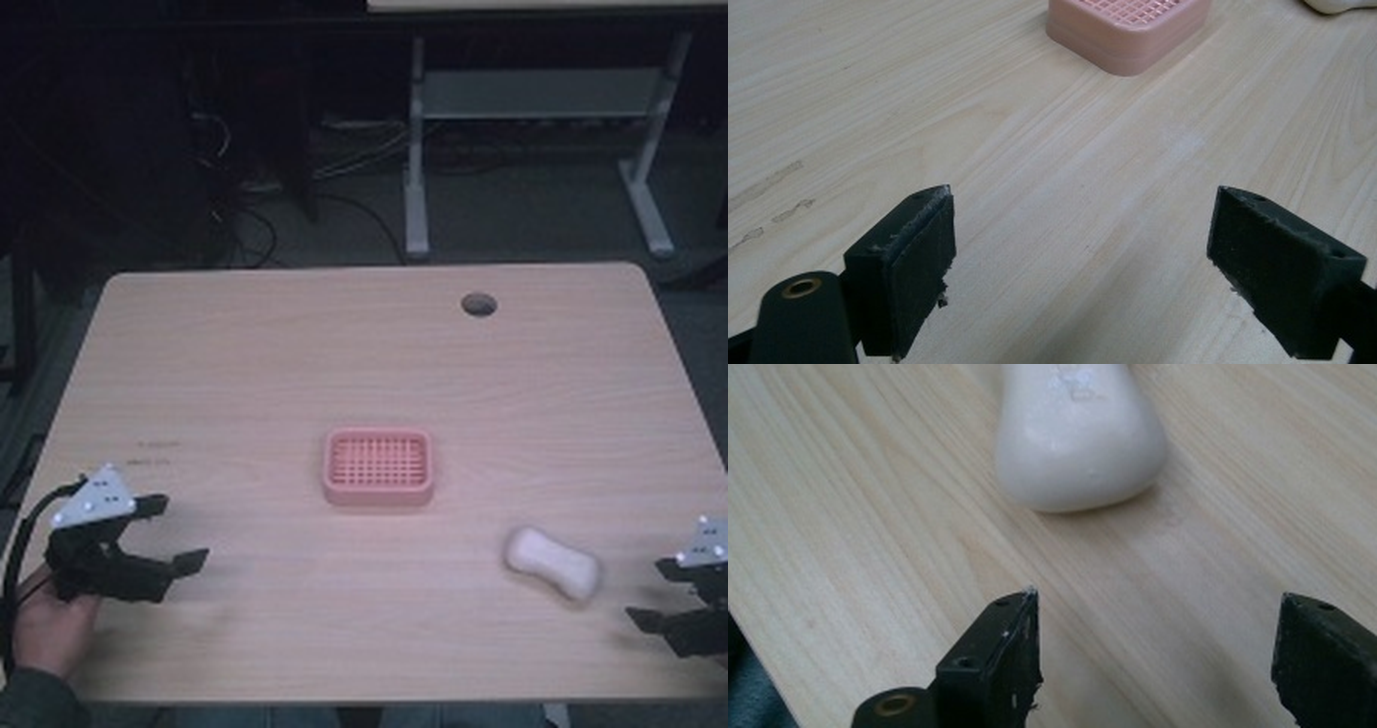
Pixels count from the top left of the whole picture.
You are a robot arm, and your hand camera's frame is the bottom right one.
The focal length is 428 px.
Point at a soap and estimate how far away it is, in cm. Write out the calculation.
Position in the image: (1079, 429)
Opposite edges: (997, 433), (1164, 433)
Span in pixels = 1164 - 997 = 167 px
Actual span ~ 4.8 cm
Depth = focal length * actual span / span in pixels = 428 * 4.8 / 167 = 12.3 cm
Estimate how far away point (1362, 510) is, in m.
0.143
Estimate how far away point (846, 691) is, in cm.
12.4
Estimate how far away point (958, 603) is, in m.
0.132
